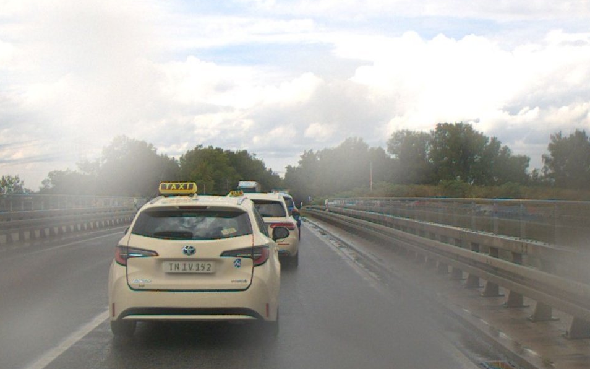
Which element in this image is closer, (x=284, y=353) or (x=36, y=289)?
(x=284, y=353)

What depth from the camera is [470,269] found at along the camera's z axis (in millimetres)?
13991

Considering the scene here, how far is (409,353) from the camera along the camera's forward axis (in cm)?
950

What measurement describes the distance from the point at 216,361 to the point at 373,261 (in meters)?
13.5

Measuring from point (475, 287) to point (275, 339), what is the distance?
597 centimetres

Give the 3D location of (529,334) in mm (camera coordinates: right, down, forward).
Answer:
(2377, 1452, 10142)

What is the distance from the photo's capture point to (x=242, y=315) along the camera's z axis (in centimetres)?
959

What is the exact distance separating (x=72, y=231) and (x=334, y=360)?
27279 mm

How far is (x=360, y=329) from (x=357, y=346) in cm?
122

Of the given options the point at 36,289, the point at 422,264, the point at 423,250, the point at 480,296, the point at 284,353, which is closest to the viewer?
the point at 284,353

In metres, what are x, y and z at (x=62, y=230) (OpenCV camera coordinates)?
(-7.89, 1.47, 33.81)

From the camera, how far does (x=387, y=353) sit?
9.56 metres

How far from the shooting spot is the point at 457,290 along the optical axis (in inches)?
578

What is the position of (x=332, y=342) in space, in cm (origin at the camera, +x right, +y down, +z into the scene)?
(38, 152, 1011)

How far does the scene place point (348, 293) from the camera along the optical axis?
1527 centimetres

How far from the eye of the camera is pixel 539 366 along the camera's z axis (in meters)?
8.51

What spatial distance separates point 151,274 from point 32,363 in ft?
4.51

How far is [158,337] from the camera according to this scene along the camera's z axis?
9923 mm

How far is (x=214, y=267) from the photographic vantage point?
954 cm

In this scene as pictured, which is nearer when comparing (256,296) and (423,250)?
(256,296)

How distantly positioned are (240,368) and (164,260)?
4.61ft

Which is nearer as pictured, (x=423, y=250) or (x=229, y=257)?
(x=229, y=257)

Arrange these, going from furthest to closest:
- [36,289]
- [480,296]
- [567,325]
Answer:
[36,289], [480,296], [567,325]
